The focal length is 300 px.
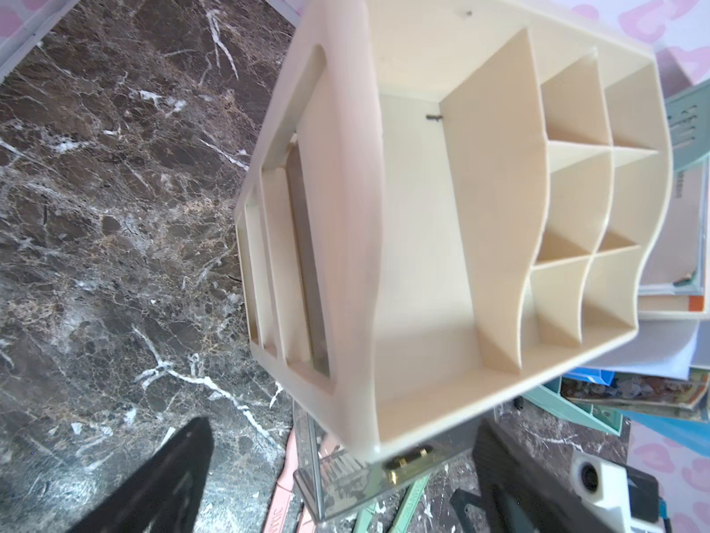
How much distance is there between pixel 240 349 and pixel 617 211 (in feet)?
1.111

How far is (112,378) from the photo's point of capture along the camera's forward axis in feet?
0.882

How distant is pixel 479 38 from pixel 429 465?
0.899ft

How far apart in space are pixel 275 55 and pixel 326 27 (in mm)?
358

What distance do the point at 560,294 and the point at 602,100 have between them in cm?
9.5

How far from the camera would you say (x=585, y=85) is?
15.7cm

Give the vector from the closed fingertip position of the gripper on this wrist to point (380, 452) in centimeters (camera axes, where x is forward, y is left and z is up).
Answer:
(0.8, -1.3, -1.0)

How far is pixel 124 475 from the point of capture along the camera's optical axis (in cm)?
26.6

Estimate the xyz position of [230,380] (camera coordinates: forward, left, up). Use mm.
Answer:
(315, 135, -114)

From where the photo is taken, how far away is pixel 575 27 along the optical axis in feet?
0.446

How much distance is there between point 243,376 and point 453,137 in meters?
0.295

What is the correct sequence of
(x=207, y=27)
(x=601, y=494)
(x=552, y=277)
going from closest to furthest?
1. (x=552, y=277)
2. (x=601, y=494)
3. (x=207, y=27)

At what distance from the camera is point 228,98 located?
0.344 m

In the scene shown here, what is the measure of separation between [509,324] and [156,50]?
41.6 centimetres

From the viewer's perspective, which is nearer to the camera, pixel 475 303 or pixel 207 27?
pixel 475 303

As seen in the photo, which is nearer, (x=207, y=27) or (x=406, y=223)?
(x=406, y=223)

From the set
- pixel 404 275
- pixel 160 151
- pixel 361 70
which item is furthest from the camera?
pixel 160 151

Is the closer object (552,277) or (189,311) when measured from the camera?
(552,277)

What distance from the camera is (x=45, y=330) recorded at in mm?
251

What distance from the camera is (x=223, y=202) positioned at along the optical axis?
32.9 centimetres

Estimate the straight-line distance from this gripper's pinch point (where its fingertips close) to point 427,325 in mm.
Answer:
72

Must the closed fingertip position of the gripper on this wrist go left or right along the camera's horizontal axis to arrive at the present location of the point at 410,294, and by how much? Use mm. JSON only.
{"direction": "right", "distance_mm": 31}

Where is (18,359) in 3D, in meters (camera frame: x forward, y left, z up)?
(0.241, 0.288, -0.075)

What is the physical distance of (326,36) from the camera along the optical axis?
87 millimetres

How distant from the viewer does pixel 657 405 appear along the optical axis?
13.26 inches

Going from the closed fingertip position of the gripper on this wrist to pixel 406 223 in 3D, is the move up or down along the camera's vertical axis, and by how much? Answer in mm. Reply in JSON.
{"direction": "up", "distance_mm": 71}

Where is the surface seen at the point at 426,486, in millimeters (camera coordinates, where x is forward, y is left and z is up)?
(414, -97, -282)
